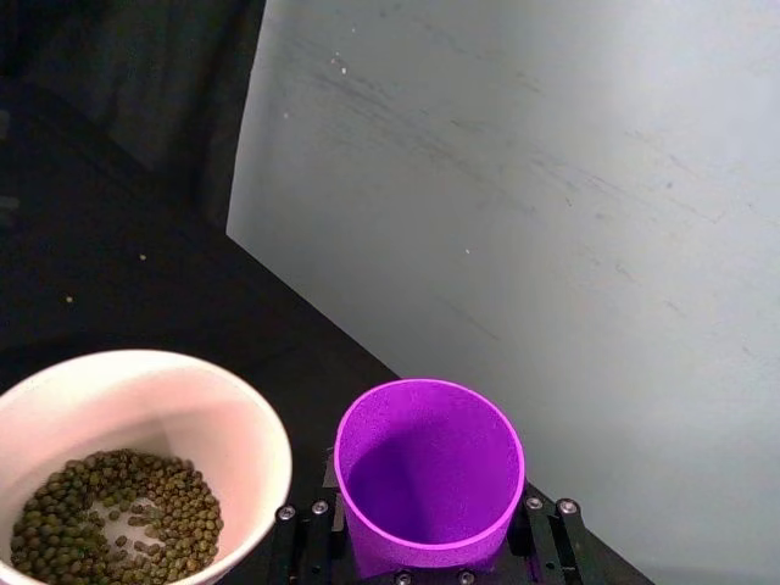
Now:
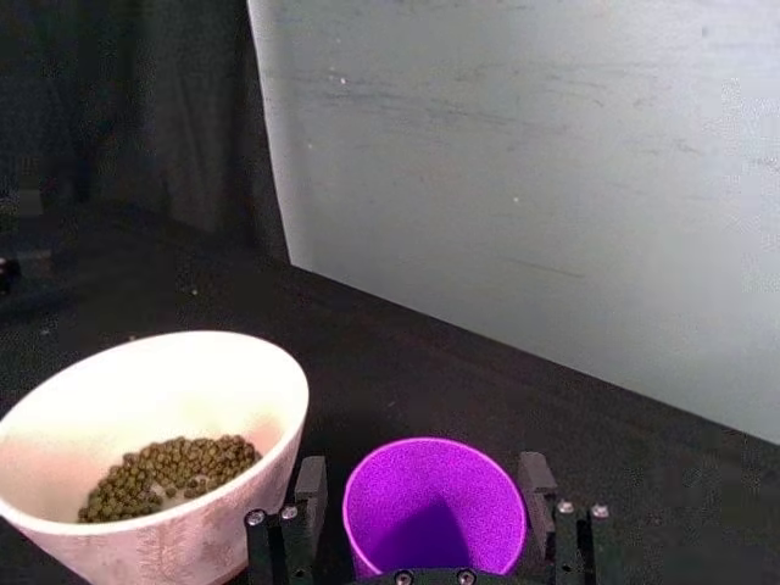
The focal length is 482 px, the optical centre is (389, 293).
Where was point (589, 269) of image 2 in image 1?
[507, 336]
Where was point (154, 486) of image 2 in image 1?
[95, 504]
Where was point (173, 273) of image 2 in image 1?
[119, 223]
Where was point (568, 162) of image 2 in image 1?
[524, 239]
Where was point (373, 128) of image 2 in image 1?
[357, 129]
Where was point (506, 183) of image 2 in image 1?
[464, 234]
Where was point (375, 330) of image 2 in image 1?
[323, 360]
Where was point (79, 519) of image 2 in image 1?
[14, 538]
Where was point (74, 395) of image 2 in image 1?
[40, 401]
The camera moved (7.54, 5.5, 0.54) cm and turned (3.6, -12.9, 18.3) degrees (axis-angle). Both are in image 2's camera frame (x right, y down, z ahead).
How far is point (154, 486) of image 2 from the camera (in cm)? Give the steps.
Same point in image 1: (95, 504)
Lens distortion: small
Without the rotation = (95, 504) rotated by (-3.6, 12.9, -18.3) degrees = (297, 582)
Disparity in x = 297 - 154 = 143 px
Pixels from centre = 297 - 389 = -92 px
Depth = (focal length × move right - pixels from centre × move ahead) / disparity = (482 × 7.54 - (-92) × 0.54) / 143 = (3634.28 - (-49.68)) / 143 = 3683.96 / 143 = 25.8 cm
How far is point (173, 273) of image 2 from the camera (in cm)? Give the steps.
Same point in image 1: (119, 223)
Lens distortion: small
Without the rotation = (119, 223) rotated by (-3.6, 12.9, -18.3) degrees = (244, 322)
Disparity in x = 244 - 173 = 71 px
Pixels from centre = 244 - 389 = -145 px
Depth = (focal length × move right - pixels from centre × move ahead) / disparity = (482 × 7.54 - (-145) × 0.54) / 71 = (3634.28 - (-78.3)) / 71 = 3712.58 / 71 = 52.3 cm
